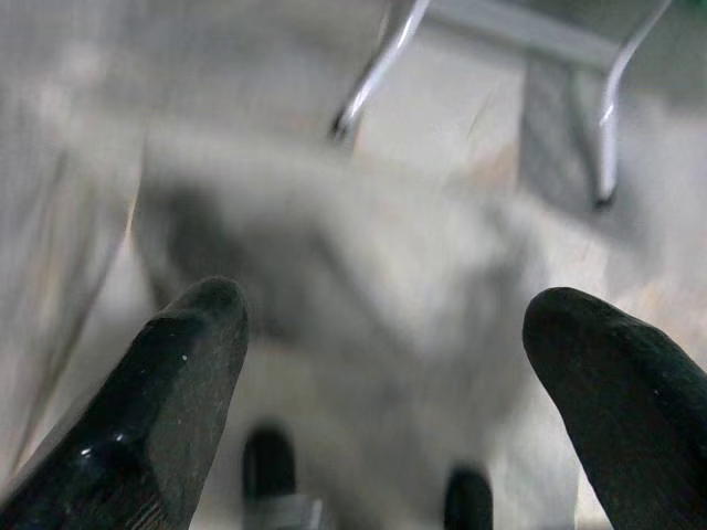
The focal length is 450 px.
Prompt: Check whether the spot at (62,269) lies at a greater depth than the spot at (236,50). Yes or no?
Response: No

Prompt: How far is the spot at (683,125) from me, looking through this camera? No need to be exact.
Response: 0.91 metres

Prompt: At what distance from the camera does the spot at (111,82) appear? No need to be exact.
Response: 0.69 metres

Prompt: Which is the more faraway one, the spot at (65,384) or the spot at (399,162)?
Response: The spot at (399,162)

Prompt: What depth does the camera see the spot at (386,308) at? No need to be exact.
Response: 0.70 metres

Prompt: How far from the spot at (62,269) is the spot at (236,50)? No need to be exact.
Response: 0.47 metres

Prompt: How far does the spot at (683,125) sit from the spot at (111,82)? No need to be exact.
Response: 1.06 metres

